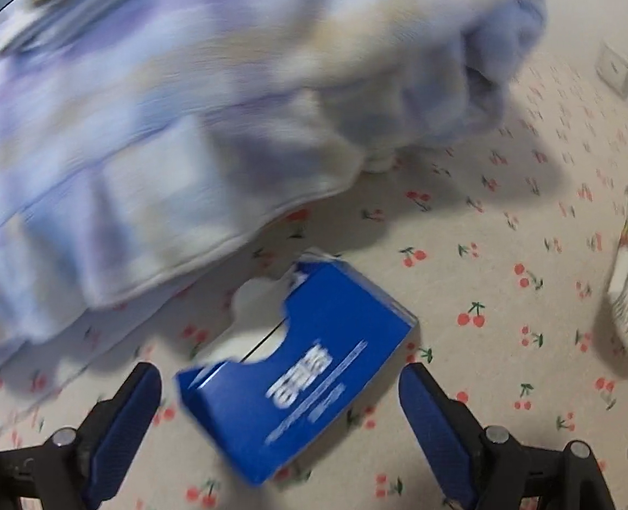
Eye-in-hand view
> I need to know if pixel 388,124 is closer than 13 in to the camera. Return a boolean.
True
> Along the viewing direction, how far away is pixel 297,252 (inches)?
~7.3 in
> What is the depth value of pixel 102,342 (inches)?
~6.4 in
